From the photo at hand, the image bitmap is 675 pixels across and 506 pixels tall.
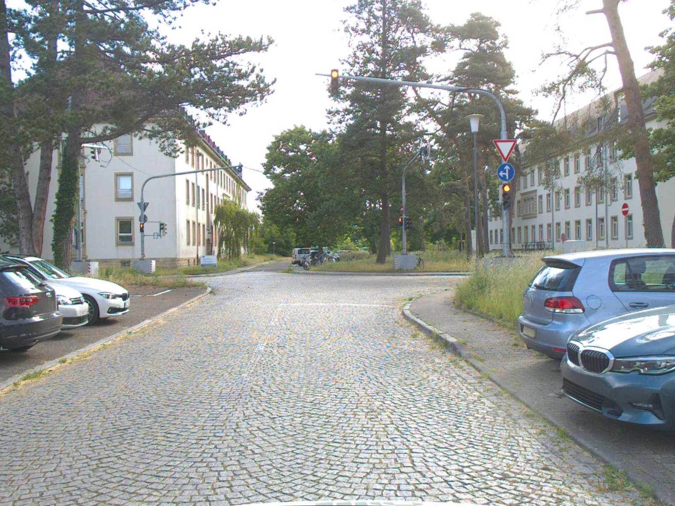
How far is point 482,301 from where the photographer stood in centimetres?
1480

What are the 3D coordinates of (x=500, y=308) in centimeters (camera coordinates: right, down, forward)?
(321, 104, 1344)

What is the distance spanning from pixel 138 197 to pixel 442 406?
5182 centimetres

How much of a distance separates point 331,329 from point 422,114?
34624mm

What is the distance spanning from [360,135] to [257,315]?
110 feet

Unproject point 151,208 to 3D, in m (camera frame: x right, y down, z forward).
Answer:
(-15.15, -3.51, 55.43)

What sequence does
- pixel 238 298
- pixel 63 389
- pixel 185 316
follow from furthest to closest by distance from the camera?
pixel 238 298 > pixel 185 316 > pixel 63 389

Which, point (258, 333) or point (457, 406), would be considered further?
point (258, 333)

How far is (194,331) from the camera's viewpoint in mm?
13628

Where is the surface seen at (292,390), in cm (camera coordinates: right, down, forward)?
(-51, 147, 768)

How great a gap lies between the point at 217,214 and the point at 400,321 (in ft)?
200

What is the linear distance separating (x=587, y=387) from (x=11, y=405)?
19.5 feet

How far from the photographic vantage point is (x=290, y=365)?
9203mm

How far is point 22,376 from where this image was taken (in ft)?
30.4

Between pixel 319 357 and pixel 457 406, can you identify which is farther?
pixel 319 357

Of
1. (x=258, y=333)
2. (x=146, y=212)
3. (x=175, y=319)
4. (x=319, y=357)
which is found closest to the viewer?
(x=319, y=357)

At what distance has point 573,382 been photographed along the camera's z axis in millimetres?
6389

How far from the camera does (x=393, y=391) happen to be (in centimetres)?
741

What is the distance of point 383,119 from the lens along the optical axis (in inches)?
1876

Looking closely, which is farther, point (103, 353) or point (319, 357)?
point (103, 353)

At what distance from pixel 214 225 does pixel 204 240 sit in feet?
21.0

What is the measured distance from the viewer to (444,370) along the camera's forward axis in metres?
9.07

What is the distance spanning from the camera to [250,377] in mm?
8342
